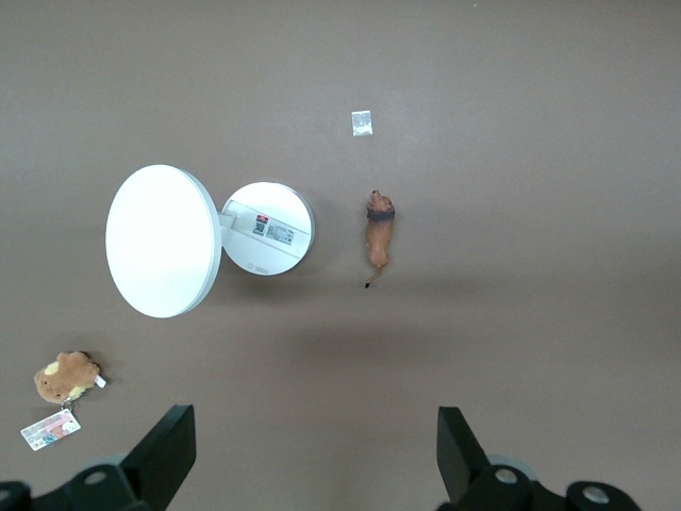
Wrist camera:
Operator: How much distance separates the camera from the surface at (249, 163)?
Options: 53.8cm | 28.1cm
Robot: 53.8cm
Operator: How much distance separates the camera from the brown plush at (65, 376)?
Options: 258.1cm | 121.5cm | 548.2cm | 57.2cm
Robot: 57.2cm
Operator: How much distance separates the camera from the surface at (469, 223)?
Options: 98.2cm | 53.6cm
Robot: 53.6cm
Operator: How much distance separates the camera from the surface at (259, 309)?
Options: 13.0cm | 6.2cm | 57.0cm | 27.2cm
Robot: 57.0cm
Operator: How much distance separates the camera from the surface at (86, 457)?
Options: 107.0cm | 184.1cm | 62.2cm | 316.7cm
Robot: 62.2cm
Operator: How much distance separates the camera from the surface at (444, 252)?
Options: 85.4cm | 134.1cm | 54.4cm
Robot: 54.4cm
